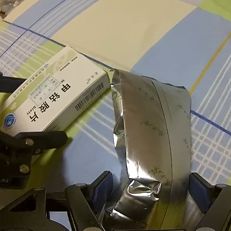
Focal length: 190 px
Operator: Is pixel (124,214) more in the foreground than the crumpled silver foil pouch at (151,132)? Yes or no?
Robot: Yes.
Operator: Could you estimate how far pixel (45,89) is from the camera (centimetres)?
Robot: 19.1 centimetres or so.
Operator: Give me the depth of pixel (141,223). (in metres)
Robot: The camera is 0.092 metres from pixel (141,223).
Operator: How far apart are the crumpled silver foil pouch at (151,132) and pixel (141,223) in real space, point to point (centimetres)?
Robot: approx 5.3 centimetres
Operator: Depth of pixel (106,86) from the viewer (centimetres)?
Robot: Pixel (106,86) sits about 20.1 centimetres away.
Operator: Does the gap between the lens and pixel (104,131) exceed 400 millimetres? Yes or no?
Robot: No.
